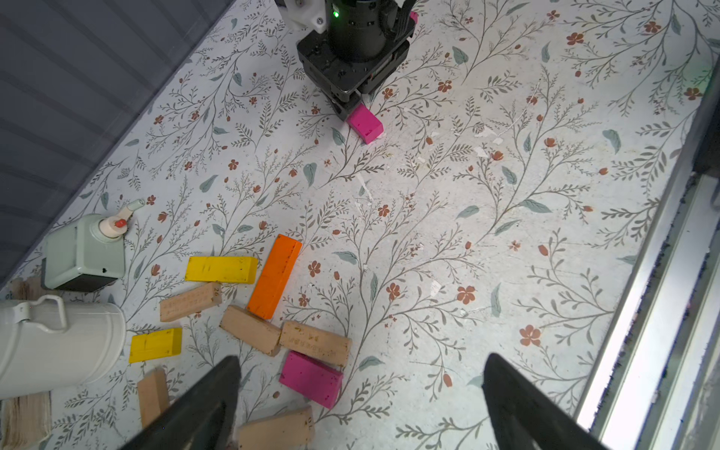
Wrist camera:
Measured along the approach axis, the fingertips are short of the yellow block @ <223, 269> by seven inches.
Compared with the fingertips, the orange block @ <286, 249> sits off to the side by three inches left.
